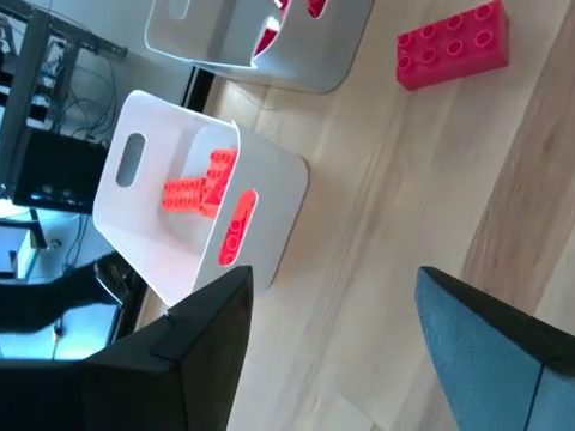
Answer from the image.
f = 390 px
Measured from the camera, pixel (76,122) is 2.664 meters away.
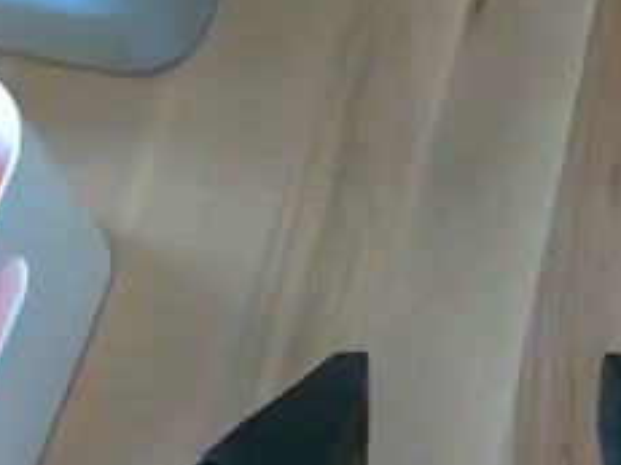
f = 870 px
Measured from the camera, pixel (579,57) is 0.289 meters away.
